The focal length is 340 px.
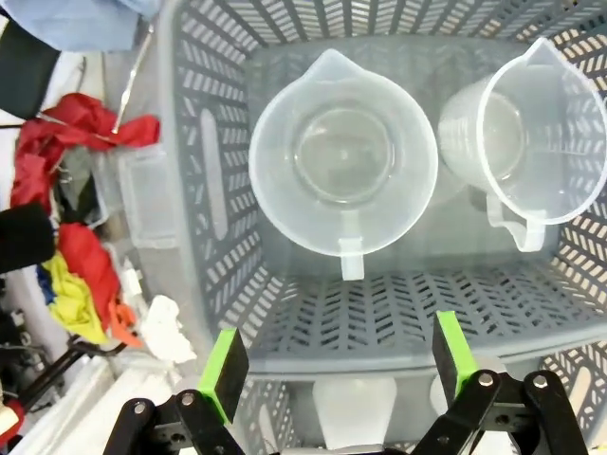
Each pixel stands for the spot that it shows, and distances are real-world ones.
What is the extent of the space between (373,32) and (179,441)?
0.285 meters

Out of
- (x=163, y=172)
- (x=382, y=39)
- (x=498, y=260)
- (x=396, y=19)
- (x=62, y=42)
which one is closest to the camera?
(x=396, y=19)

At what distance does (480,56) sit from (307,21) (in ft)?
0.490

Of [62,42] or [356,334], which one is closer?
[356,334]

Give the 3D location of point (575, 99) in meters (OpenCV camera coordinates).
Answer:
(0.163, -0.081, 0.152)

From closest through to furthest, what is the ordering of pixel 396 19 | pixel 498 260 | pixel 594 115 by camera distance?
pixel 594 115 → pixel 396 19 → pixel 498 260

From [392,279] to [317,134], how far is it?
5.35 inches

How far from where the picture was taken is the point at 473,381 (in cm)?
9.0

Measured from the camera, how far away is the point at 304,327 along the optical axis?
8.89 inches

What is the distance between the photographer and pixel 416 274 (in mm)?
286

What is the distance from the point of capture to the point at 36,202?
997mm

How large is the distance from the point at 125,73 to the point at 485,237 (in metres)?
1.386

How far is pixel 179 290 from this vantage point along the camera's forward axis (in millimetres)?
1334

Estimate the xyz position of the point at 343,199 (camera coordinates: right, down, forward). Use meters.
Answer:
(0.031, -0.028, 0.284)

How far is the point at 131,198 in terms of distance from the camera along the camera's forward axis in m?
1.254

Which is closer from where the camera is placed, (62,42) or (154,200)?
(62,42)

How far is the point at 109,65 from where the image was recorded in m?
1.141

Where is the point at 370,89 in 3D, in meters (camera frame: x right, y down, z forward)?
(0.033, -0.075, 0.168)

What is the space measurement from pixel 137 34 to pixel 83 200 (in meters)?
0.689

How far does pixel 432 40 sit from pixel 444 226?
0.523ft

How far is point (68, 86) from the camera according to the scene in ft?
3.896

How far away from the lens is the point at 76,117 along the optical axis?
3.356 ft

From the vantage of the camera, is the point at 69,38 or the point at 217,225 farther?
the point at 69,38
